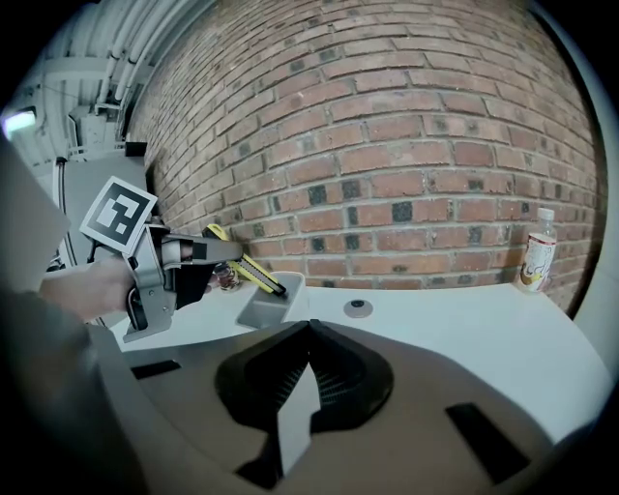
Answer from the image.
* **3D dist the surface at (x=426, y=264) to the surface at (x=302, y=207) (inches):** 12.4
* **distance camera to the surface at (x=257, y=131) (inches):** 12.1
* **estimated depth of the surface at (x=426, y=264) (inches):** 11.0
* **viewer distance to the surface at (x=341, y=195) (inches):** 11.8
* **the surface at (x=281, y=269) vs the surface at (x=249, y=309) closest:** surface at (x=249, y=309)
